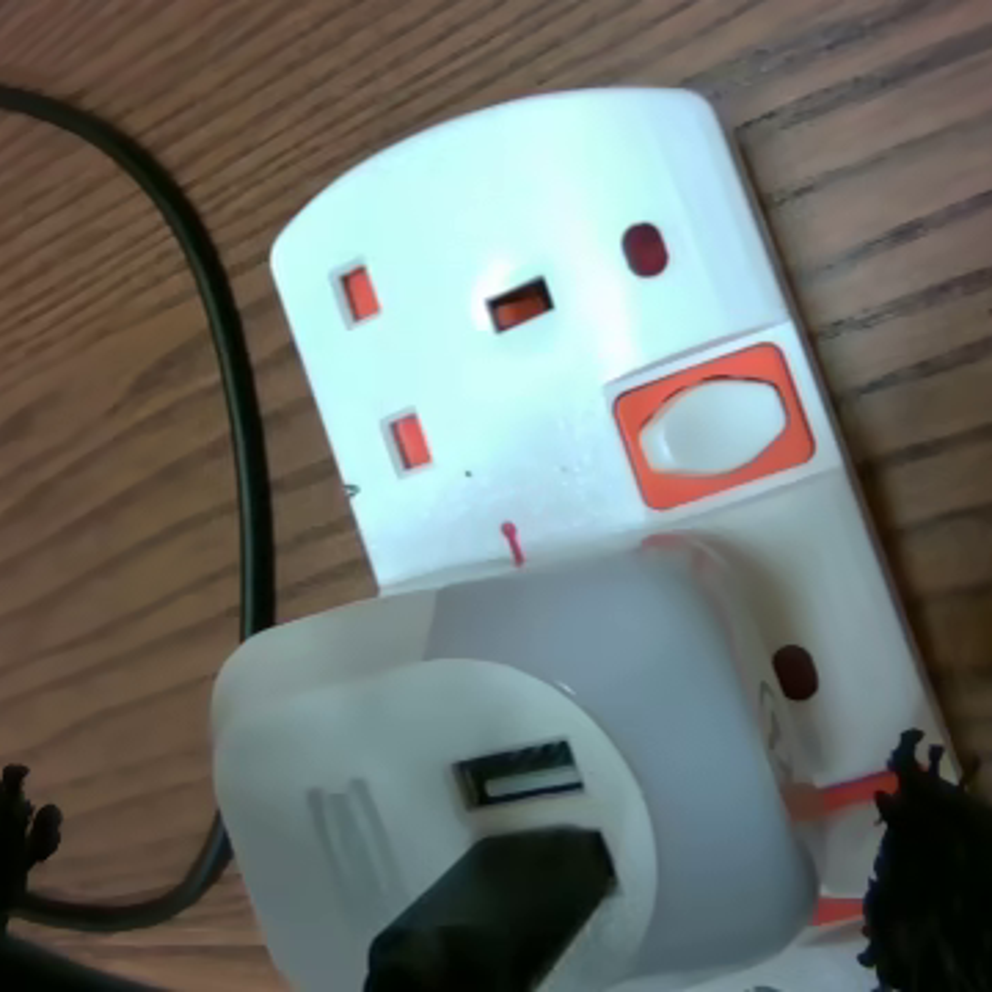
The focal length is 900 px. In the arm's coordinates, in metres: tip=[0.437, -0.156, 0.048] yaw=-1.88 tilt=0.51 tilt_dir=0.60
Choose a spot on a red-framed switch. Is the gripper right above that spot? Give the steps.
Red-framed switch: at (706, 434)
Going straight down, the gripper lands at: (455, 819)
Offset right in the image ≈ 0.019 m
Offset up in the image ≈ 0.040 m
Image right, in the arm's axes = (cos(yaw), sin(yaw)) = (cos(-1.88), sin(-1.88)) = (-0.304, -0.953)
Image up, in the arm's axes = (-sin(yaw), cos(yaw)) = (0.953, -0.304)
Move = offset right * image right + offset up * image up = 0.019 * (-0.304, -0.953) + 0.040 * (0.953, -0.304) = (0.032, -0.030) m
Target = tip + move = (0.437, -0.156) + (0.032, -0.030) = (0.469, -0.186) m
Length of the move = sqrt(0.032^2 + (-0.030)^2) = 0.044 m
Lined up (within 0.02 m)? 0.044 >= 0.02, so no
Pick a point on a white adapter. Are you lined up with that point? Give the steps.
White adapter: at (522, 745)
Going straight down, the gripper lands at: (455, 819)
Offset right in the image ≈ 0.008 m
Offset up in the image ≈ 0.011 m
Image right, in the arm's axes = (cos(yaw), sin(yaw)) = (cos(-1.88), sin(-1.88)) = (-0.304, -0.953)
Image up, in the arm's axes = (-sin(yaw), cos(yaw)) = (0.953, -0.304)
Move = offset right * image right + offset up * image up = 0.008 * (-0.304, -0.953) + 0.011 * (0.953, -0.304) = (0.008, -0.011) m
Target = tip + move = (0.437, -0.156) + (0.008, -0.011) = (0.445, -0.167) m
Length of the move = sqrt(0.008^2 + (-0.011)^2) = 0.014 m
Lined up (within 0.02 m)? 0.014 < 0.02, so yes
